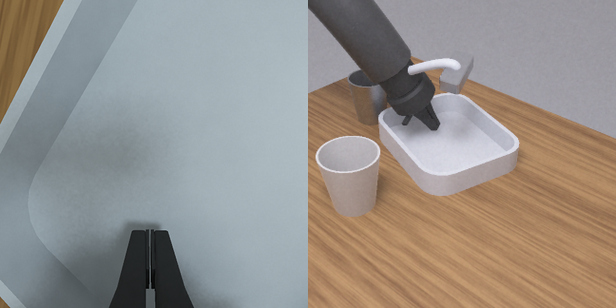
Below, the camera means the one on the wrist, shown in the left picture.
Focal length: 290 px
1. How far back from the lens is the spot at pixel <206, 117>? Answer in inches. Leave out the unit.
5.3
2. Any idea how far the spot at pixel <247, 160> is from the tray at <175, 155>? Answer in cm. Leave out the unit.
3.4
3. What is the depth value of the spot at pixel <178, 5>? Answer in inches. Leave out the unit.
5.3
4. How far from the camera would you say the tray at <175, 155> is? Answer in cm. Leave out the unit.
14.1
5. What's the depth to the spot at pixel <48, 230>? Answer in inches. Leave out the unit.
6.6
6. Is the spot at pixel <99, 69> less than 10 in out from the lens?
Yes.
